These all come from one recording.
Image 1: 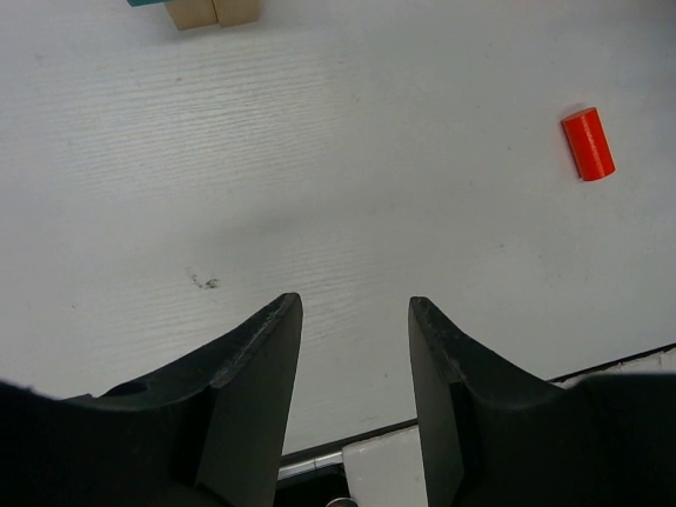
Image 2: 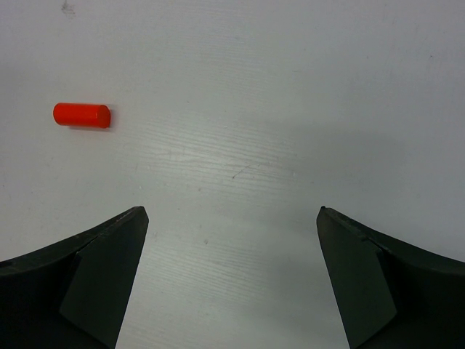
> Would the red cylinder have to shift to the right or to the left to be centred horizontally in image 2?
Right.
